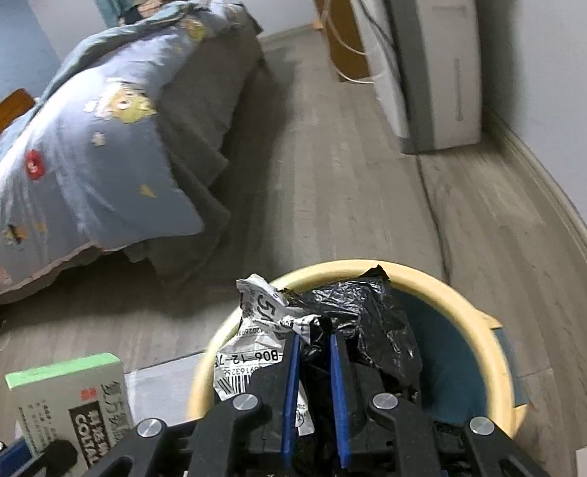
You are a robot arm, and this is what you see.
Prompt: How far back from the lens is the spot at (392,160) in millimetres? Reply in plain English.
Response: Close to 772 millimetres.

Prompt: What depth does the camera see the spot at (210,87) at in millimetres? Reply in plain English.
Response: It's roughly 932 millimetres from the lens.

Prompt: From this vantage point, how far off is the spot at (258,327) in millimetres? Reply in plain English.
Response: The spot at (258,327) sits about 138 millimetres away.

